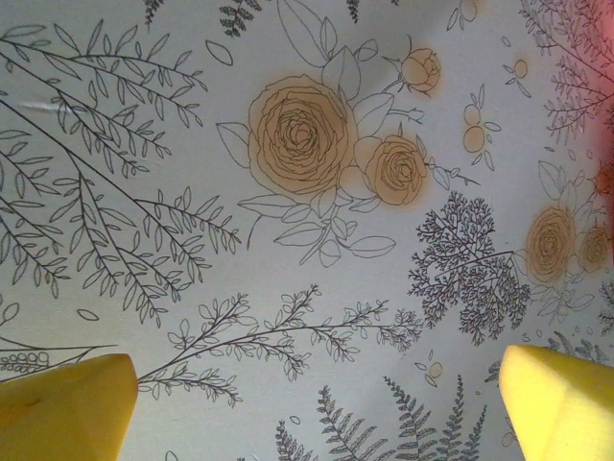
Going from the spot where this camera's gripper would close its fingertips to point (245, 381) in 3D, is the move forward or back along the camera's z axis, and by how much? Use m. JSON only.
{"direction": "forward", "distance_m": 0.033}

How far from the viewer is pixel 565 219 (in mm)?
195

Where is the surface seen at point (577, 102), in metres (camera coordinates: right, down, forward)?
(0.136, -0.065, 0.188)

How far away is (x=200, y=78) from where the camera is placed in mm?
109

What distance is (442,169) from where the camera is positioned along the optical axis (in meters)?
0.15

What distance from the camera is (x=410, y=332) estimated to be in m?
0.16

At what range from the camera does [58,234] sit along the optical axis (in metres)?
0.10

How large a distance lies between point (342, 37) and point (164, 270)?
97mm

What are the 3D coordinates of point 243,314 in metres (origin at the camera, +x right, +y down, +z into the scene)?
(-0.022, 0.028, 0.124)

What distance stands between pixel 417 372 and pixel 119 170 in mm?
139

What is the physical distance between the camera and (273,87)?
0.12m

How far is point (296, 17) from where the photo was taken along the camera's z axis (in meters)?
0.12

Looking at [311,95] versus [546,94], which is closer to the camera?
[311,95]

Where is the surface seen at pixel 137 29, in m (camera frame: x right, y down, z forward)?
(-0.047, -0.055, 0.101)

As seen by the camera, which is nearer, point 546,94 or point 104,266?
point 104,266

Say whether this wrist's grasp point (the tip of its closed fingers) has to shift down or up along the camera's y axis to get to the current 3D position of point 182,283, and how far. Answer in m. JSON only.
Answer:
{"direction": "up", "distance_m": 0.018}

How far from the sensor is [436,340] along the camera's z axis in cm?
16.3

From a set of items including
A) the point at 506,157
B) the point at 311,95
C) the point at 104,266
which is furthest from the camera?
the point at 506,157

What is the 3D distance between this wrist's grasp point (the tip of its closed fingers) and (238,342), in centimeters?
4.0

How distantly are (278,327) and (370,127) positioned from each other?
7.9 cm

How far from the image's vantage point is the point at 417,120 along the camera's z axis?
0.15 metres

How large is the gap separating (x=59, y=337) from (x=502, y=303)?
0.591ft

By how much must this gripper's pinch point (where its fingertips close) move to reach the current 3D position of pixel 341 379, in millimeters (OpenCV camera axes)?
(10, 23, 50)

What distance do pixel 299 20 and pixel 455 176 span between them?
3.42 inches

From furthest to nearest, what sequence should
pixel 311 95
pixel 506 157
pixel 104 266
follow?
pixel 506 157
pixel 311 95
pixel 104 266

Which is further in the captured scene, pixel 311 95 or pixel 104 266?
pixel 311 95

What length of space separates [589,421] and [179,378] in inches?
4.13
